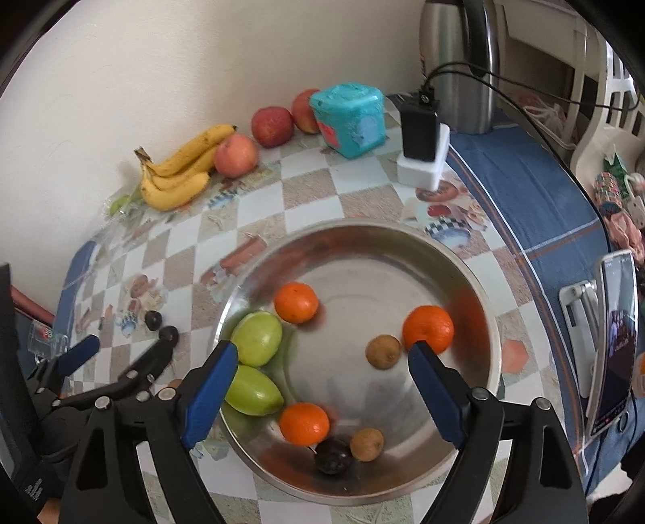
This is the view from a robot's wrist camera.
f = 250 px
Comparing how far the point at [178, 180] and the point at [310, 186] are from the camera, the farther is the point at [178, 180].
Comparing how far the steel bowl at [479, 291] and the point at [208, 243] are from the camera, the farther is the point at [208, 243].
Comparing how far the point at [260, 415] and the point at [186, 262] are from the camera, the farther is the point at [186, 262].
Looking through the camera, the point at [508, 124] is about 27.7 cm away.
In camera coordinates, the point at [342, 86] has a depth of 25.8 cm.
